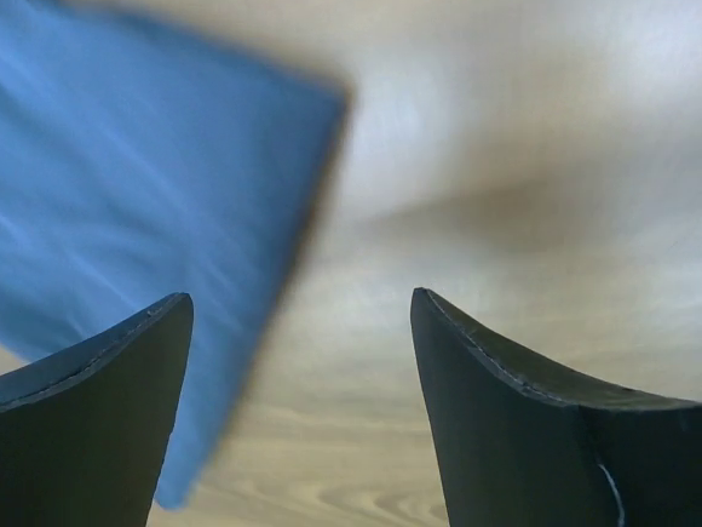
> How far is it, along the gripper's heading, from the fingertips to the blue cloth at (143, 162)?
Around 10.8 centimetres.
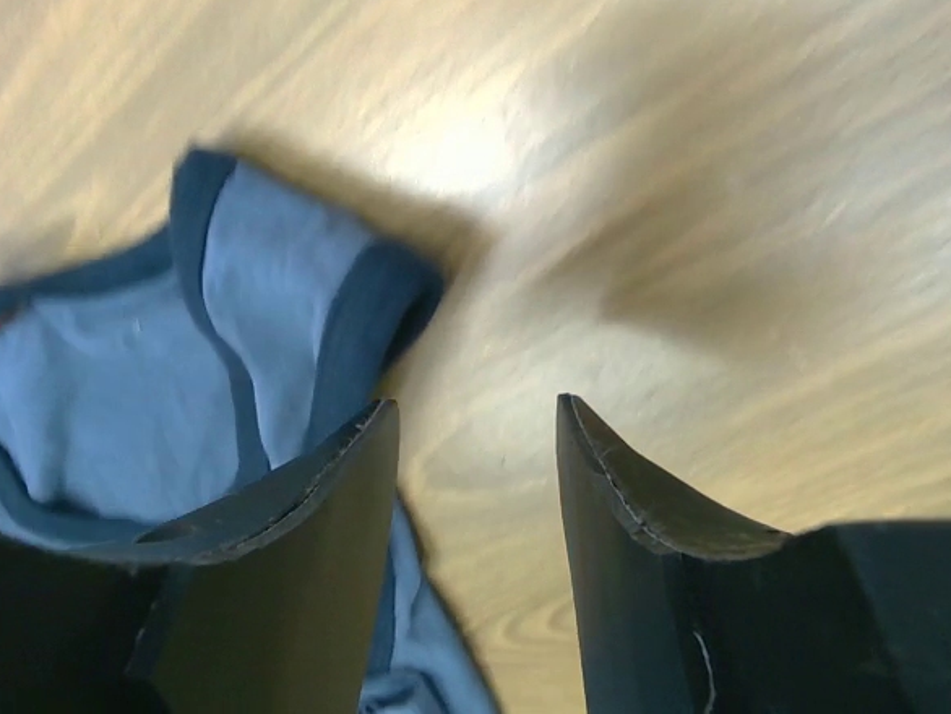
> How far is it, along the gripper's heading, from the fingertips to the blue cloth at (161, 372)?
Around 5.9 centimetres.
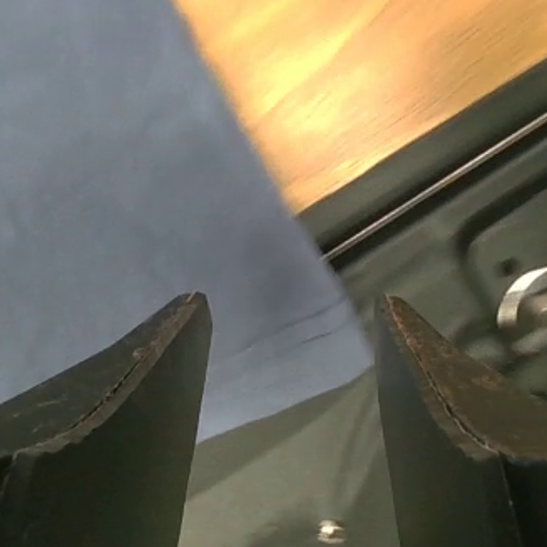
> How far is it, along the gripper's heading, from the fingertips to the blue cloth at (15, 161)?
Around 3.9 centimetres.
